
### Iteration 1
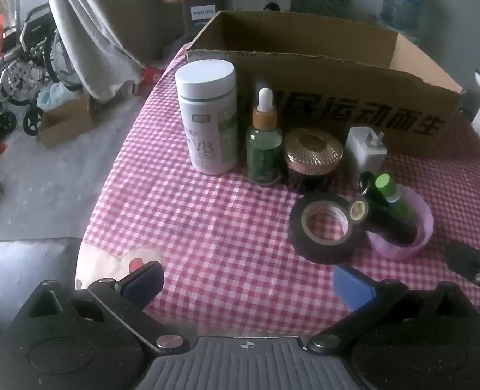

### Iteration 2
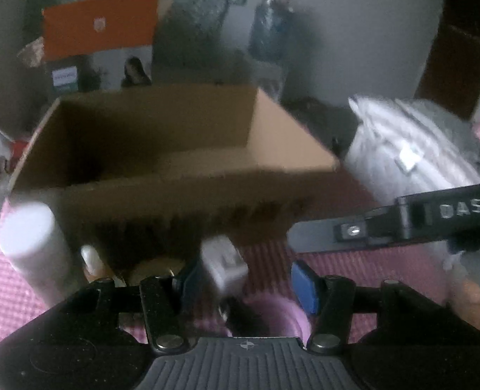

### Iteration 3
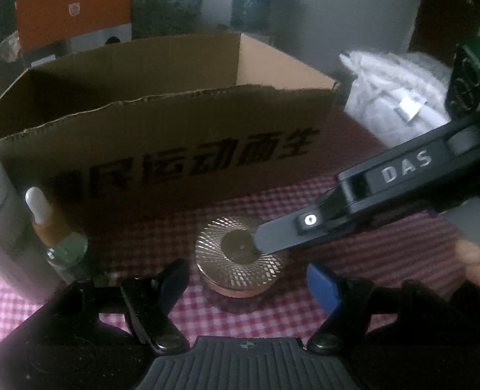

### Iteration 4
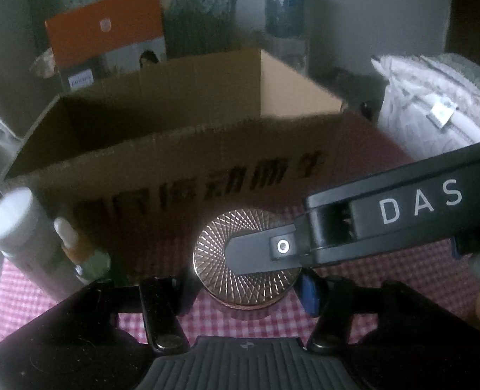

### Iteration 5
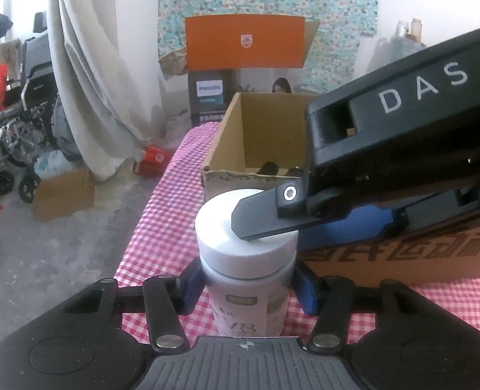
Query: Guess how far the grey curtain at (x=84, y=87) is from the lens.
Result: 91.8 cm
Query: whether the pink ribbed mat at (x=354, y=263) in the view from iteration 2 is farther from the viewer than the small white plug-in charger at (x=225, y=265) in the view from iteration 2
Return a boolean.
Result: true
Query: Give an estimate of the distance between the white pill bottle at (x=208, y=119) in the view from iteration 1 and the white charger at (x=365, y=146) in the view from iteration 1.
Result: 14.1 cm
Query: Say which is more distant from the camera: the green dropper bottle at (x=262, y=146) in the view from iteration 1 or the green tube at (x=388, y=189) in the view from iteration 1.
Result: the green dropper bottle
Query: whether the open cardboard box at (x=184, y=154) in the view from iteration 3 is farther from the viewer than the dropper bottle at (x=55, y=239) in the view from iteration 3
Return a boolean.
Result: true
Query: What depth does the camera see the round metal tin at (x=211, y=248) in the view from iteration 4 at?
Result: 12.5 cm
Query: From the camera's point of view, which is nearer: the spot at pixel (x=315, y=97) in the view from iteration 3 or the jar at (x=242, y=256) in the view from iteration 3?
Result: the jar at (x=242, y=256) in the view from iteration 3
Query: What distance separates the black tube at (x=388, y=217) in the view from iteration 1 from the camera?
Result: 17.5 cm
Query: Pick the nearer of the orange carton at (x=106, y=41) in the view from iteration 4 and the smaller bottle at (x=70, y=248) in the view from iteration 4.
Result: the smaller bottle
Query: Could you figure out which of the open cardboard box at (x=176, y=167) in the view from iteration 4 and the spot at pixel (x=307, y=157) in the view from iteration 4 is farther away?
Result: the spot at pixel (x=307, y=157) in the view from iteration 4
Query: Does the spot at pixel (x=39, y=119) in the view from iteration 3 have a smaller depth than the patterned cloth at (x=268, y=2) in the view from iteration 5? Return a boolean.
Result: true
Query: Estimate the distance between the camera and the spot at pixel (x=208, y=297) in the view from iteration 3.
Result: 17.1 cm
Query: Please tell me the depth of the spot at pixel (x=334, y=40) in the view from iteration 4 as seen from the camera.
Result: 162.1 cm
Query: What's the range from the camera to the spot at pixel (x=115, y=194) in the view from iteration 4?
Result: 18.6 cm
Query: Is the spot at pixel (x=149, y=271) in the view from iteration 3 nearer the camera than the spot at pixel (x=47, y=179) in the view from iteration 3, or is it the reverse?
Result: the spot at pixel (x=47, y=179) in the view from iteration 3
